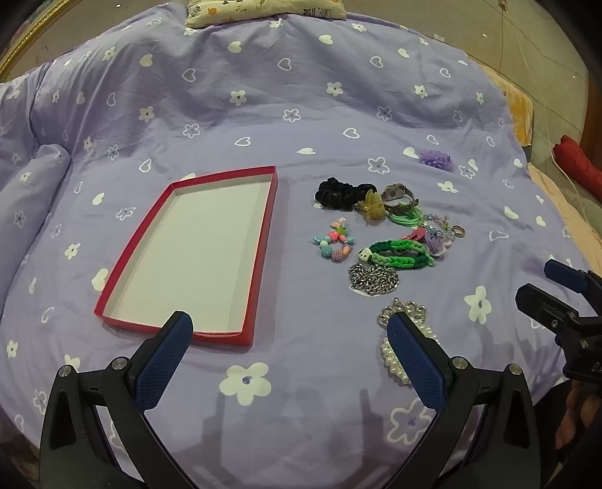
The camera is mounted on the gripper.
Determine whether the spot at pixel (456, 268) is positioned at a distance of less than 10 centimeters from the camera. no
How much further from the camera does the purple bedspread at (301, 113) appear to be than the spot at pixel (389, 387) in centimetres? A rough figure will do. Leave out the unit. 35
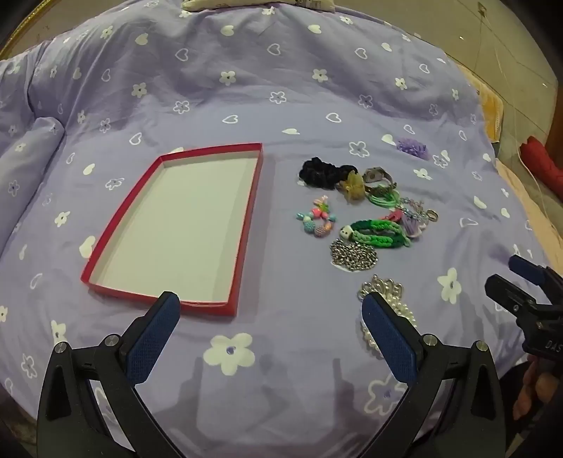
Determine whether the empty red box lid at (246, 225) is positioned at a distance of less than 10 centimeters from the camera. no
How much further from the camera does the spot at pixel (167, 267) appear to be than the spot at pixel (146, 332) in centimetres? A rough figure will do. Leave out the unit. 16
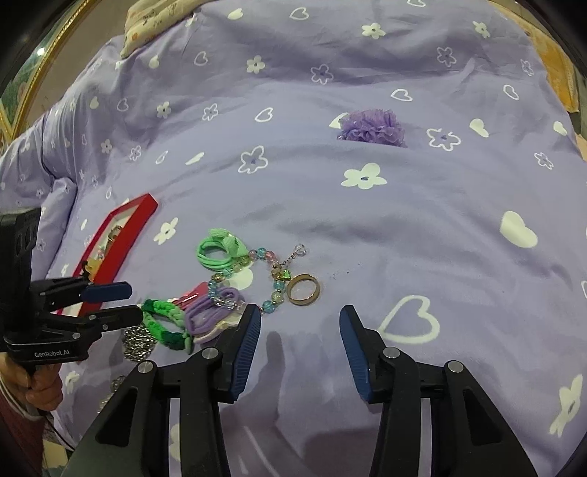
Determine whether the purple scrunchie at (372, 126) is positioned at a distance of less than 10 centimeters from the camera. no
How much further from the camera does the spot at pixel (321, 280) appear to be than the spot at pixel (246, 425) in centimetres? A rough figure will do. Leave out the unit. 6
